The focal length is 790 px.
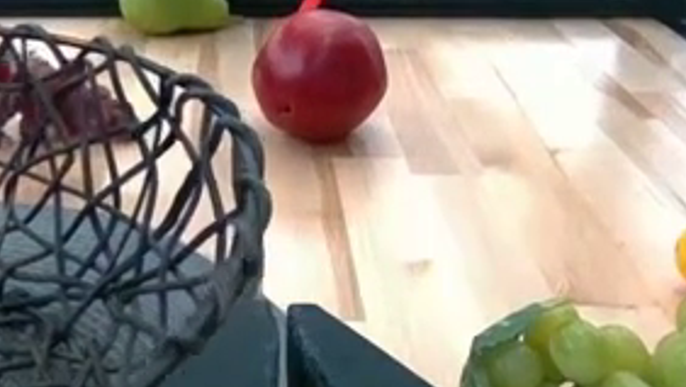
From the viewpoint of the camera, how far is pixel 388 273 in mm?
352

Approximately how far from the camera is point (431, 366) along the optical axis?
1.000ft

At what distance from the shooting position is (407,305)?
335 millimetres

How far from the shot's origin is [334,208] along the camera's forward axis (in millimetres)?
393

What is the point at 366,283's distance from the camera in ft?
1.128

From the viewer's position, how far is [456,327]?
325 millimetres

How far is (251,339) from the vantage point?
9.0cm

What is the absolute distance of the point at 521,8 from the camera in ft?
2.191

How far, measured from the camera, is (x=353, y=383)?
80mm
